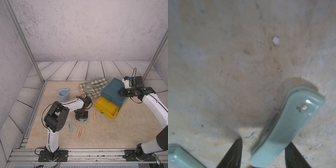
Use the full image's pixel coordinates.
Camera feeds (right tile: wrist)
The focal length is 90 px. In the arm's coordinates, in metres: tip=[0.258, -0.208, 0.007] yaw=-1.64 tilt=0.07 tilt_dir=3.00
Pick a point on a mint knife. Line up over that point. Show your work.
Mint knife: pixel (286, 128)
Where the gripper would land: (260, 141)
Error right in the image ≈ 0.021 m
Error up in the image ≈ 0.032 m
Image right, in the arm's axes = (cos(yaw), sin(yaw)) = (cos(-1.64), sin(-1.64)) = (-0.069, -0.998)
Image up, in the arm's axes = (-sin(yaw), cos(yaw)) = (0.998, -0.069)
Move = error right × image right + error up × image up = 0.021 × (-0.069, -0.998) + 0.032 × (0.998, -0.069) = (0.030, -0.023) m
Goal = tip + move = (0.258, -0.208) + (0.030, -0.023) = (0.288, -0.231) m
Length of the move = √(0.030² + (-0.023)²) = 0.038 m
Lined up before the move (within 0.02 m)? 0.038 ≥ 0.02, so no
